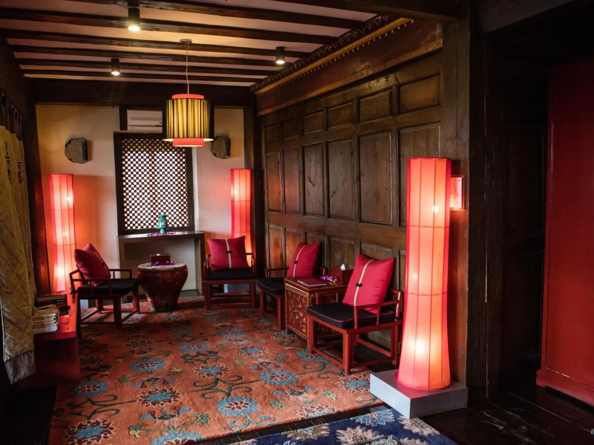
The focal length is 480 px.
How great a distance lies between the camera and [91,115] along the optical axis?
6568mm

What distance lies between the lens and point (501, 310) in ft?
11.7

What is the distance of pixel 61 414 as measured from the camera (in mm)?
3282

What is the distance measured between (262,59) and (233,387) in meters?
3.41

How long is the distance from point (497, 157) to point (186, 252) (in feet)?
16.5

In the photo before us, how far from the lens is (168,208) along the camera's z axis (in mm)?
7208

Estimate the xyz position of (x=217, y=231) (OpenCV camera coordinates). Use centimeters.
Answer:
(-121, 14, 730)

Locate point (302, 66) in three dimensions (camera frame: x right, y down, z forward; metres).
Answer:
(0.06, -1.70, 5.26)

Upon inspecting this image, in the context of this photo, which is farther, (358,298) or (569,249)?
(358,298)

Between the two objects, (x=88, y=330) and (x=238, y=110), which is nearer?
(x=88, y=330)

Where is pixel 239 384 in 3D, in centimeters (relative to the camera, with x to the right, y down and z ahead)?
(-45, 126, 375)

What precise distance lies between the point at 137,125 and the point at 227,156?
1341mm

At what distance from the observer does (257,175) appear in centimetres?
678

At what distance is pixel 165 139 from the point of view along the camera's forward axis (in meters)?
4.29

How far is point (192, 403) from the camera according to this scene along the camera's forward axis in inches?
135

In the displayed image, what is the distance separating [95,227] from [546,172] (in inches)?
220

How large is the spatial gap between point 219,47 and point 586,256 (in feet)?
11.8

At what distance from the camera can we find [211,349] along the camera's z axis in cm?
458

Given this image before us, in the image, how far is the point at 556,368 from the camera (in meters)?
3.57

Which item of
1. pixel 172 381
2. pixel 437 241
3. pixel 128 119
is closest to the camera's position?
pixel 437 241

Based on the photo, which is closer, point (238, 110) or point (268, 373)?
point (268, 373)

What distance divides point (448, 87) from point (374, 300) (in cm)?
177

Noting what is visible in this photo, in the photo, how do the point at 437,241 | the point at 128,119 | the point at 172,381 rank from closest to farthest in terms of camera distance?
1. the point at 437,241
2. the point at 172,381
3. the point at 128,119
